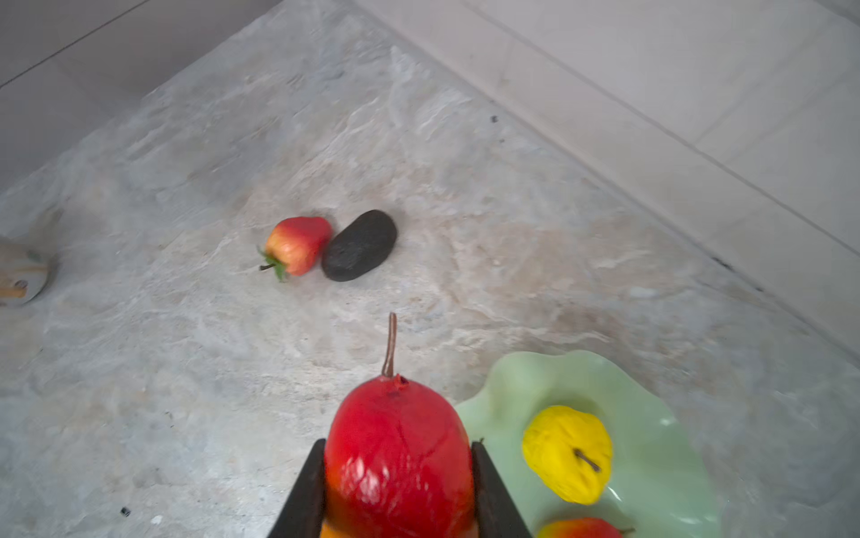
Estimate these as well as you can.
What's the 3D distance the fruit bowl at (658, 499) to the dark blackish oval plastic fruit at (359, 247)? 34.3 cm
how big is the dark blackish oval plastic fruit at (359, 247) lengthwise 9.1 cm
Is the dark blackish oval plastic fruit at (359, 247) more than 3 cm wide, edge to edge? Yes
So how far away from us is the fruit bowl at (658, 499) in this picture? 25.7 cm
